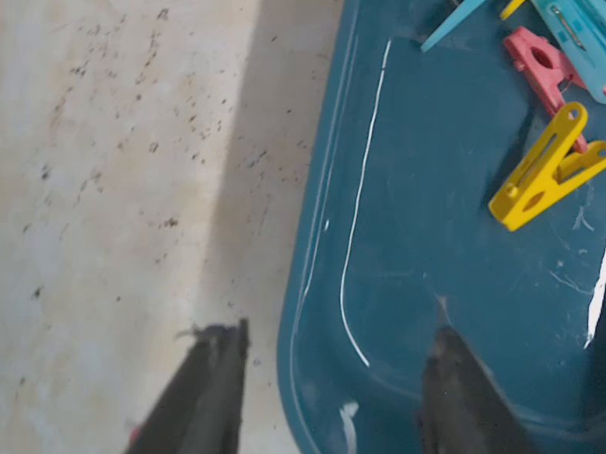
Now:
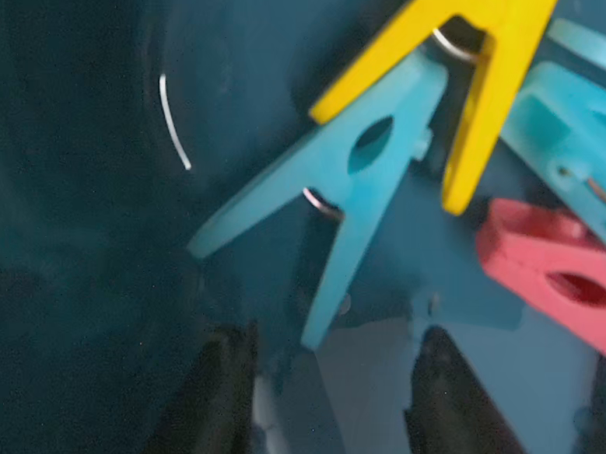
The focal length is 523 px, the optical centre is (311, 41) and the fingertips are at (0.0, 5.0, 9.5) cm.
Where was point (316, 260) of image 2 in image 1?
[440, 18]
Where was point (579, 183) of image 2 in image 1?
[555, 14]
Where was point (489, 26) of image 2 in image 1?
out of view
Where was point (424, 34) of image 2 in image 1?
out of view
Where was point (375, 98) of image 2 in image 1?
out of view
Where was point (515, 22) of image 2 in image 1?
out of view
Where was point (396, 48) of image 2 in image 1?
out of view
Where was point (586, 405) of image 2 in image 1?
[520, 128]
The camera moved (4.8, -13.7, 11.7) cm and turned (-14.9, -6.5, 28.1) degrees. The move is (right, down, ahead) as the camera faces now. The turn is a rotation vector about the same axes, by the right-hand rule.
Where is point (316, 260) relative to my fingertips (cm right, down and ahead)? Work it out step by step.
Same point in image 1: (440, 18)
Lens distortion: small
With the camera's turn undone = (440, 18) rotated by (14.9, 6.5, -28.1) degrees = (449, -202)
Parallax in y = -202 - 260 = -462 px
Pixels from centre = -202 - 41 = -243 px
Depth = (focal length * move down - pixels from centre * move ahead) / parallax = (523 * (-13.7) - (-243) * 11.7) / (-462) = (-7165.1 - (-2843.1)) / (-462) = -4322 / (-462) = 9.4 cm
Right of the camera: about 0.1 cm
Down from the camera: about 3.7 cm
From the fingertips = (right, down, depth) - fingertips = (0.1, 3.7, 9.4) - (0.0, 5.0, 9.5) = (0.1, -1.3, -0.1) cm
Between the fingers? maybe
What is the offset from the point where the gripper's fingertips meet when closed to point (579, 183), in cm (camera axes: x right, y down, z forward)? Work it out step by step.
Same point in image 1: (555, 14)
Lens distortion: small
With the camera's turn undone = (555, 14) rotated by (14.9, 6.5, -28.1) degrees = (569, -276)
Parallax in y = -276 - 183 = -459 px
Pixels from centre = -276 - 41 = -317 px
Depth = (focal length * move down - pixels from centre * move ahead) / parallax = (523 * (-13.7) - (-317) * 11.7) / (-459) = (-7165.1 - (-3708.9)) / (-459) = -3456.2 / (-459) = 7.5 cm
Right of the camera: about 3.8 cm
Down from the camera: about 1.9 cm
From the fingertips = (right, down, depth) - fingertips = (3.8, 1.9, 7.5) - (0.0, 5.0, 9.5) = (3.8, -3.1, -2.0) cm
Between the fingers? no
